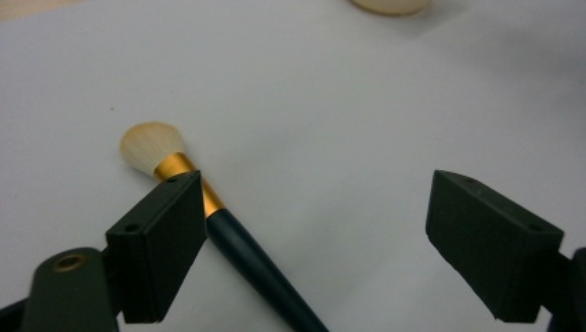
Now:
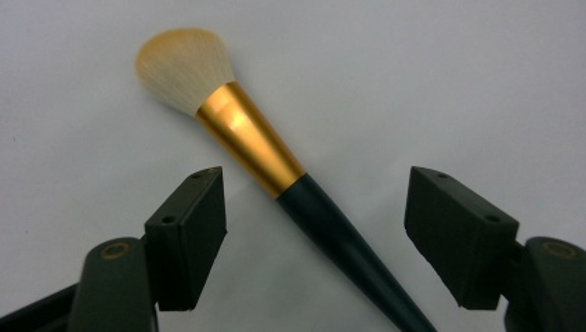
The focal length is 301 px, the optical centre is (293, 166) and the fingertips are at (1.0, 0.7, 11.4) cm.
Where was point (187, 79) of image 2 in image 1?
[151, 148]
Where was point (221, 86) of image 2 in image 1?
[173, 153]
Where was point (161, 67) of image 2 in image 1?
[135, 141]
